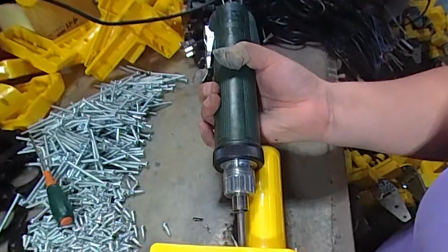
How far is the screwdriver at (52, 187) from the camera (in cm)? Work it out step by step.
Edge pixels: (30, 134), (67, 225)
Physical size parallel to the image plane ≈ 11.2 cm
Apparent size = √((67 - 30)² + (225 - 134)²) = 98 px
Focal length ≈ 300 px
Depth = focal length · physical size / apparent size = 300 · 11.2 / 98 = 34.3 cm
